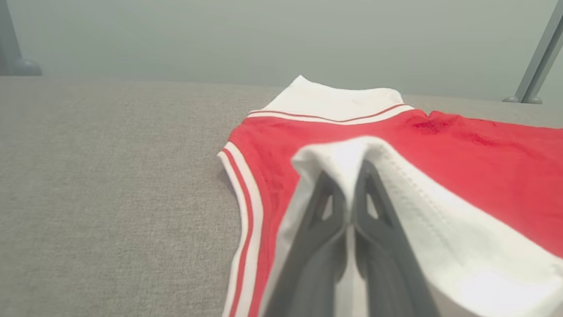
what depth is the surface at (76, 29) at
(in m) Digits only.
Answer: 0.674
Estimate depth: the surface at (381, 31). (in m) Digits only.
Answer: 0.662
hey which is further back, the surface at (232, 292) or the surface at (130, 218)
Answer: surface at (130, 218)
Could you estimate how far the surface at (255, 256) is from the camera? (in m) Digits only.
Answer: 0.212
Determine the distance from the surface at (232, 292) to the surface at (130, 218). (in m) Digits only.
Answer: 0.079
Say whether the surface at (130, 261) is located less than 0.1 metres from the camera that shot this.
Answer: Nope.
